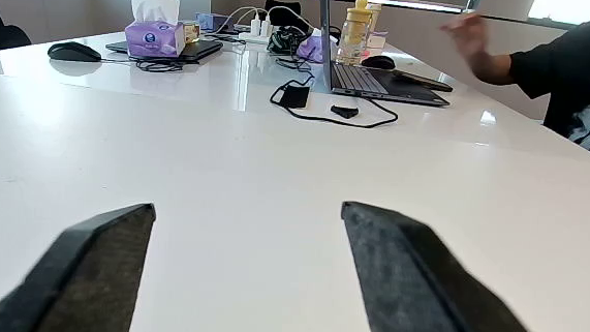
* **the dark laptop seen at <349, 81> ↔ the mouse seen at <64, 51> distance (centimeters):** 62
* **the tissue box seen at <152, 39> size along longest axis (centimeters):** 13
